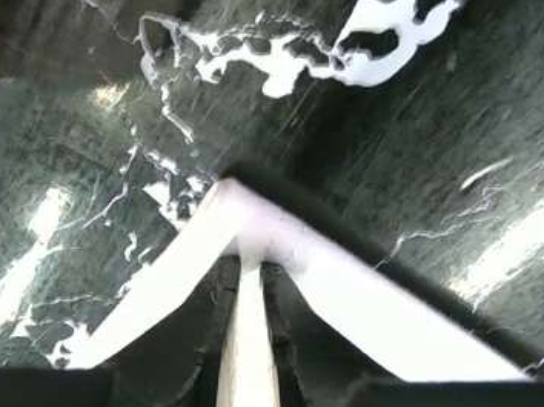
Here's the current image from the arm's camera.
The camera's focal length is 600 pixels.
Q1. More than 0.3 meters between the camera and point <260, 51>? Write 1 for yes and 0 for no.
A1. 0

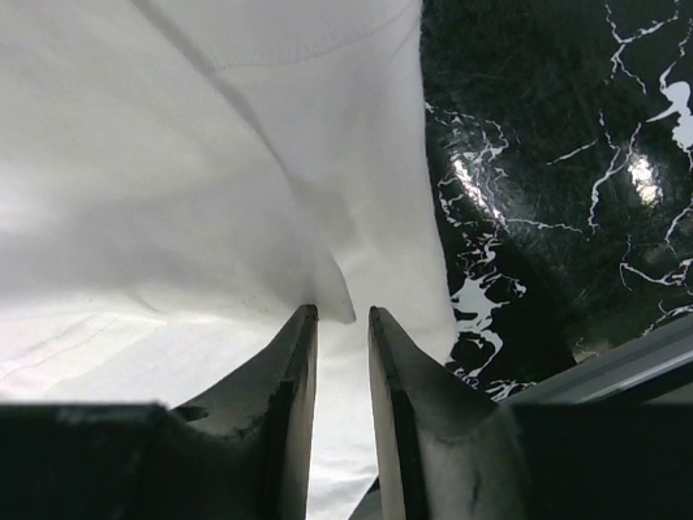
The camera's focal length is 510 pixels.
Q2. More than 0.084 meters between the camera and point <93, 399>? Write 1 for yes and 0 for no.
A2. 1

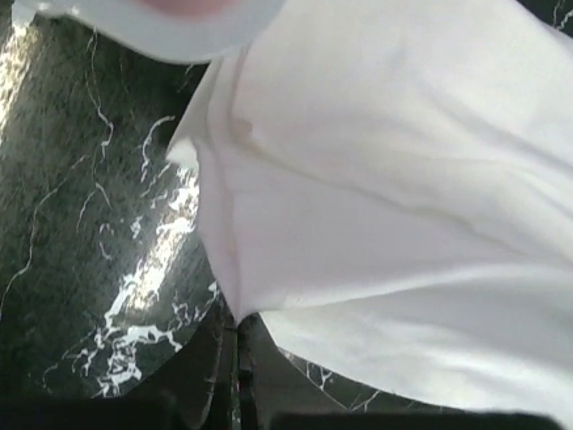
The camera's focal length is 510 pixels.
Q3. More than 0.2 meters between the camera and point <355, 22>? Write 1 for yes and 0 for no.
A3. 1

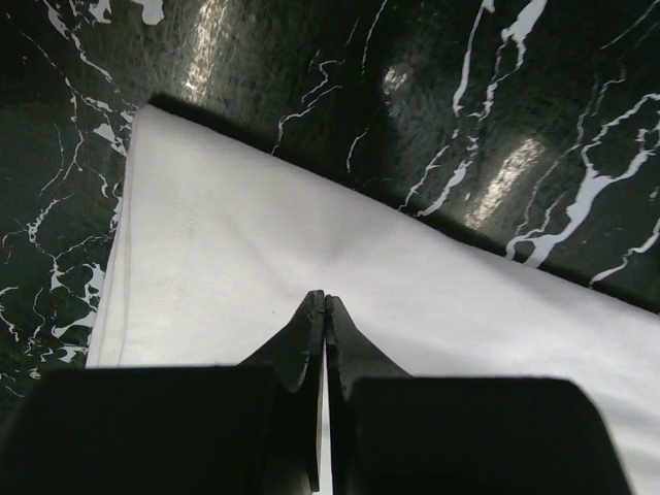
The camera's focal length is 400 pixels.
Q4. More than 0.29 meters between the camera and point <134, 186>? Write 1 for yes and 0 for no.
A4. 0

